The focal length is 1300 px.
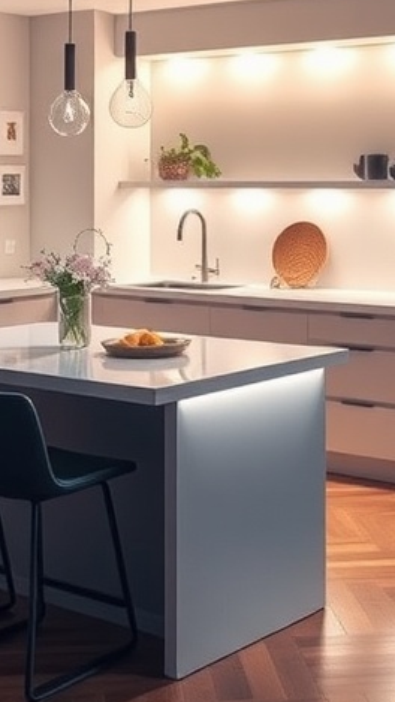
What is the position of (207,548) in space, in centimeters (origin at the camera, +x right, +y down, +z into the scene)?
(3, 60, 405)

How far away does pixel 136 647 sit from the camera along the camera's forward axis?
167 inches

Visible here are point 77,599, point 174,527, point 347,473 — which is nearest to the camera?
point 174,527

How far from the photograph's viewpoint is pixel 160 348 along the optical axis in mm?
4423

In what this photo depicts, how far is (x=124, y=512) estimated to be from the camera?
14.7 ft

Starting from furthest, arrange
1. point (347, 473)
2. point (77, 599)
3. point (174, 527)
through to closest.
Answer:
point (347, 473) → point (77, 599) → point (174, 527)

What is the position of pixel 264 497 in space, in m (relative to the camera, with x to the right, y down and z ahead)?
(0.22, 0.47, 4.29)

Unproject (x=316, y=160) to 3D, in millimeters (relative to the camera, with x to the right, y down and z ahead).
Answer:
(666, -1063, 7220)

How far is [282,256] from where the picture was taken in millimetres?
7316

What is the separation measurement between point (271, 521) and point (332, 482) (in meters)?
2.28

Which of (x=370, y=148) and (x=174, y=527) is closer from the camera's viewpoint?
(x=174, y=527)

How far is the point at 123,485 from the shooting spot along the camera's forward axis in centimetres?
449

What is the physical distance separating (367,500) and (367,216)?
169 centimetres

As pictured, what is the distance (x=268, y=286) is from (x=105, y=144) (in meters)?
1.30

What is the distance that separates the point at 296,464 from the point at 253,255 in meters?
3.26

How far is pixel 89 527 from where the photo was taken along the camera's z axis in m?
4.60

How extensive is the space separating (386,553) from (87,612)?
4.45 ft

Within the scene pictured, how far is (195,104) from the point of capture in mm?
7706

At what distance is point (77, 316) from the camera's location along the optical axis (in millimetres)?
4625

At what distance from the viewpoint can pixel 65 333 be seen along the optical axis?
4657mm

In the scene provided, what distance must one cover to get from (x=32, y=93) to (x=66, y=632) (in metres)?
4.36

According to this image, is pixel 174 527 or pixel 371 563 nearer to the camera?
pixel 174 527
